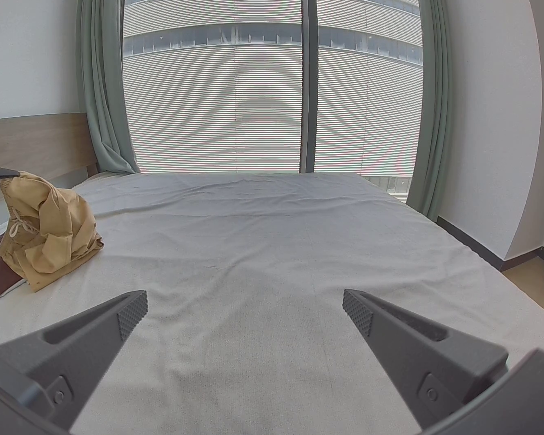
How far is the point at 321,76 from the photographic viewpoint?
1.231 metres

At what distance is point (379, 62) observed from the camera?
120.8 cm

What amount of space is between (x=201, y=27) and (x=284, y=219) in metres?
1.426

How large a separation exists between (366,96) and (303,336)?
1554 mm

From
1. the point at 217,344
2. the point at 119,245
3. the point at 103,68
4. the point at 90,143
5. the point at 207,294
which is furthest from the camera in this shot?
the point at 90,143

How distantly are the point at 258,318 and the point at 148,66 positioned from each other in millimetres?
1646

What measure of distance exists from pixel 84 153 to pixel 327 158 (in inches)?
69.74

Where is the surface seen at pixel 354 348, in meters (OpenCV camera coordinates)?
(0.149, 0.232, 0.340)

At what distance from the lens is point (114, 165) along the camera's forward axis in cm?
119.9

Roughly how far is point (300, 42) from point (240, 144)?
88.0 centimetres

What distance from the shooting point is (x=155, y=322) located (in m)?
0.364

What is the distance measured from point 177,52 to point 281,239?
1.431 m

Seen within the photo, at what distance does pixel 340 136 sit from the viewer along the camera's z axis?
142.0cm

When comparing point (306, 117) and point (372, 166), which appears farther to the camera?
point (372, 166)

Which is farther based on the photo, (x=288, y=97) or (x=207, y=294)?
(x=288, y=97)

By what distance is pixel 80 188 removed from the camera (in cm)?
94.9

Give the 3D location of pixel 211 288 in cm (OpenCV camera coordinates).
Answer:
(-13.4, 16.4, 46.6)

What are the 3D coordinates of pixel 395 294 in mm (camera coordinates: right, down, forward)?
(286, 182, 455)

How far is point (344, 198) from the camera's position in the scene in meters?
1.030

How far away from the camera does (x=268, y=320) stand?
1.304 ft

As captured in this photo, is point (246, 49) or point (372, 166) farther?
point (372, 166)

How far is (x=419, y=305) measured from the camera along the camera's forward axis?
416mm

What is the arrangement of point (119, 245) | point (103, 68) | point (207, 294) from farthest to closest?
point (103, 68) → point (119, 245) → point (207, 294)
